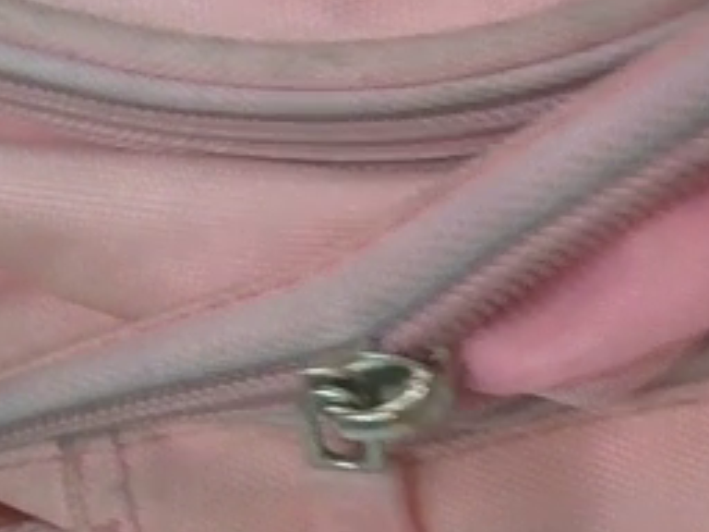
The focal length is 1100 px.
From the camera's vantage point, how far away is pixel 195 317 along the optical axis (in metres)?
0.11

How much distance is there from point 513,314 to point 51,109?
53mm

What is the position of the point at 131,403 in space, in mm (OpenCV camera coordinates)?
(-22, 14, 116)

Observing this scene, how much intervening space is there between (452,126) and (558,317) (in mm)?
21

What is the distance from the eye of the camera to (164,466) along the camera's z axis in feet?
0.40

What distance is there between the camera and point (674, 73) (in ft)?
0.29

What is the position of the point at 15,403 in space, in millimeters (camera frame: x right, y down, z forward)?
(-35, 15, 120)

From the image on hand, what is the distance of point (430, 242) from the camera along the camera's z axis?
0.318 ft

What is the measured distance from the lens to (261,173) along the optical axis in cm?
11.2

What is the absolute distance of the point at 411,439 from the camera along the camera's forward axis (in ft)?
0.35

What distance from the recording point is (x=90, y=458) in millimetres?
123

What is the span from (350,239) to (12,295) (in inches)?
1.77

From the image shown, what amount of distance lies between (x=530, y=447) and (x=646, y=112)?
0.120 ft

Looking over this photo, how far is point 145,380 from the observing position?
4.43 inches

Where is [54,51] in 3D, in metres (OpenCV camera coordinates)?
(-0.029, -0.021, 0.116)

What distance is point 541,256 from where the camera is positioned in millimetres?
94

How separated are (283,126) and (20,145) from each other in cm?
3.0
